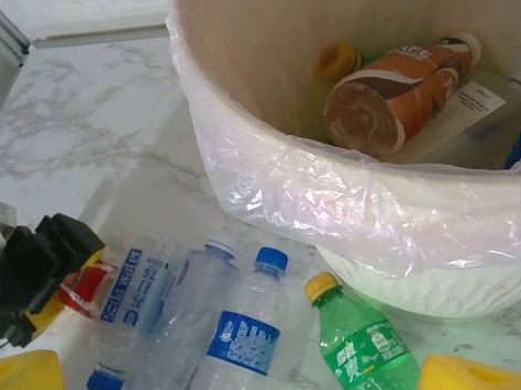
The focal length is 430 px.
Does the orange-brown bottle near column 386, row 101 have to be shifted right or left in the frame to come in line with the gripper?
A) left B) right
A
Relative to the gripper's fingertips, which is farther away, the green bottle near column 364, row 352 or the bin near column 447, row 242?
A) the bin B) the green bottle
B
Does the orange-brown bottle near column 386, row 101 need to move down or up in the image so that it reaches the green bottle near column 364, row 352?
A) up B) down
B
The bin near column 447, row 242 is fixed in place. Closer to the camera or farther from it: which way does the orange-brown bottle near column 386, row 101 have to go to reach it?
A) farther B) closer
B
